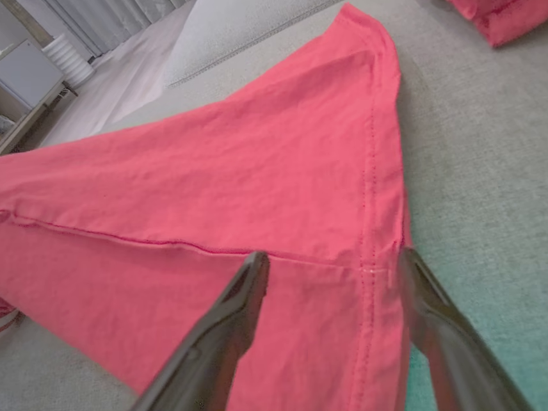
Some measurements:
For this image, determine the depth of the red hem @ (379, 260). A rough figure will do.
Answer: 13 cm.
what's the real distance the red hem @ (379, 260) to the surface at (311, 109)
A rough figure will do.
Answer: 12 cm.
The surface at (189, 278) is how far from the camera? A rough figure will do.
Answer: 17 cm.
farther from camera: the surface at (311, 109) than the surface at (59, 53)?
Answer: No.
which of the surface at (333, 217) and the surface at (203, 241) does the camera see from farther away
Answer: The surface at (203, 241).
Please identify which of the surface at (137, 354) and the surface at (64, 2) is nearest the camera.
Answer: The surface at (137, 354).
The surface at (59, 53) and the surface at (189, 278): distance? A rough figure will do.
Answer: 353 cm.
